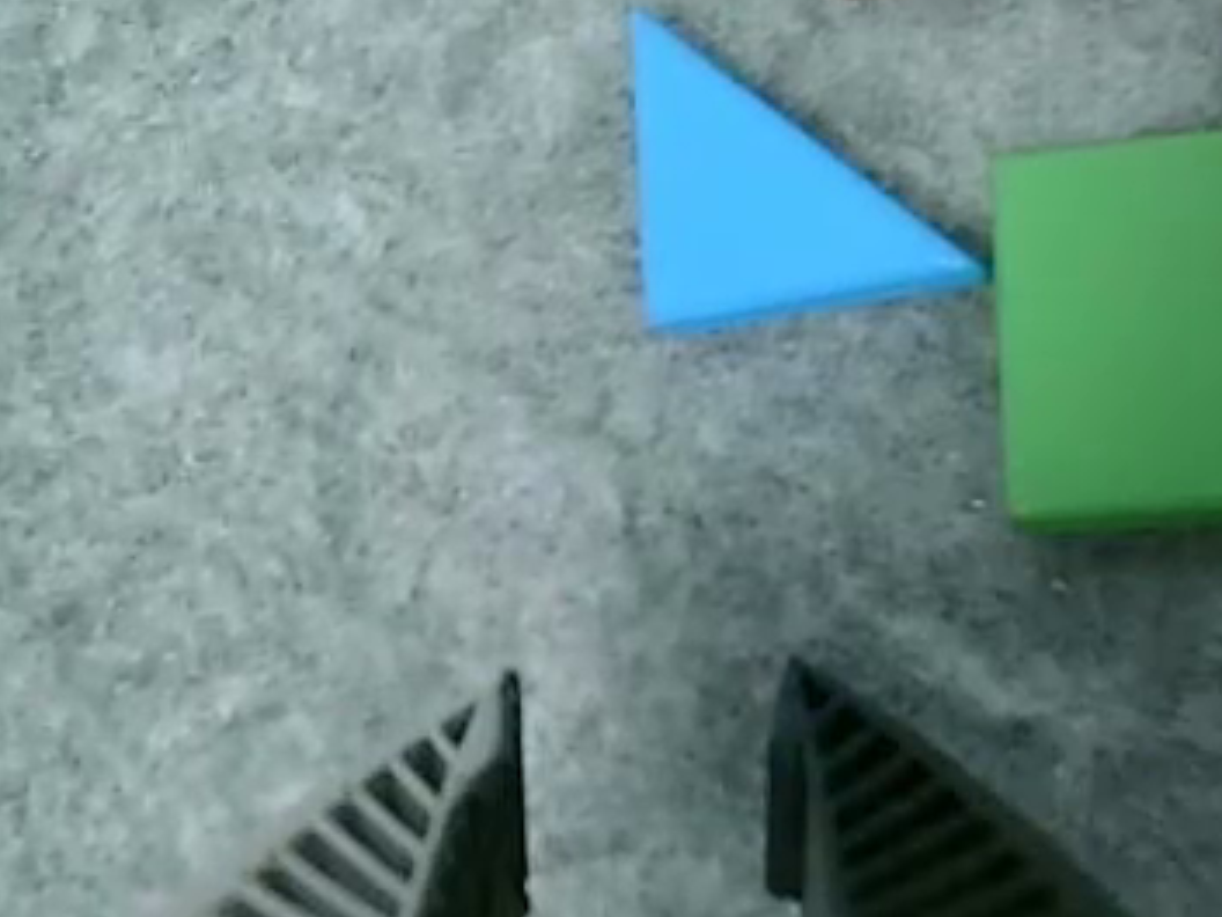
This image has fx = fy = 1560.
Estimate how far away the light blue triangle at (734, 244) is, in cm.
13.9
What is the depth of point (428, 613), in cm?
14.7
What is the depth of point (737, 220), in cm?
14.3
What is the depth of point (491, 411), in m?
0.150
